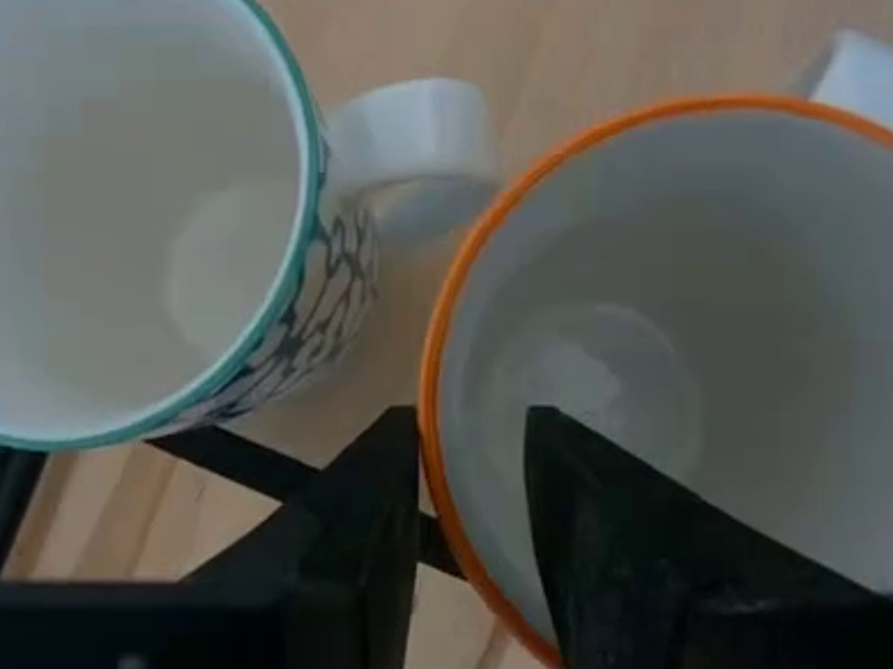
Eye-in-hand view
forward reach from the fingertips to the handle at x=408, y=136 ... 25 mm
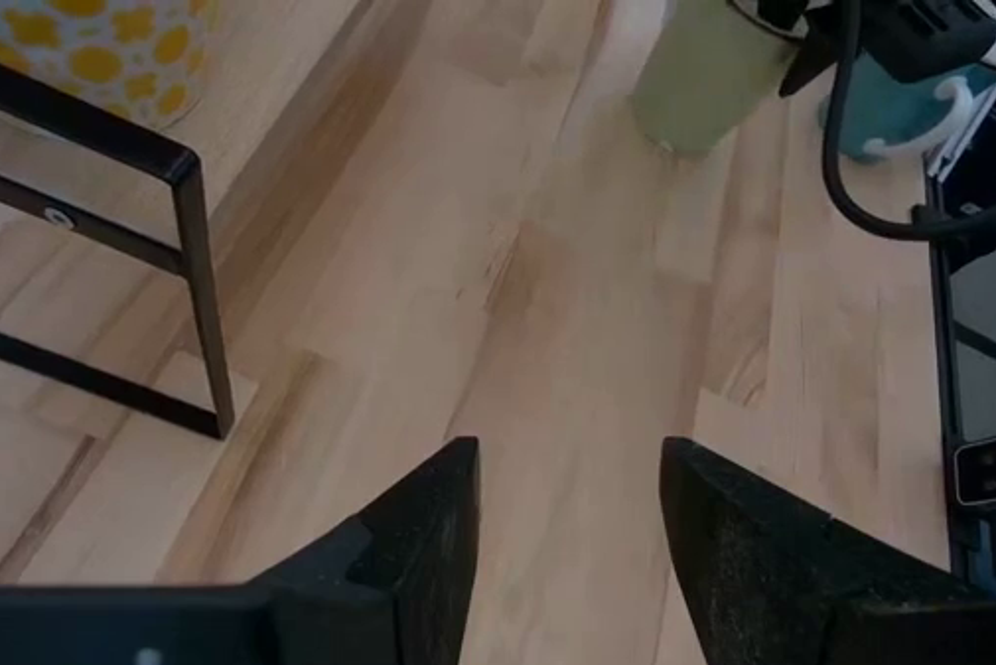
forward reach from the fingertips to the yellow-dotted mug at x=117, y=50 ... 79 mm
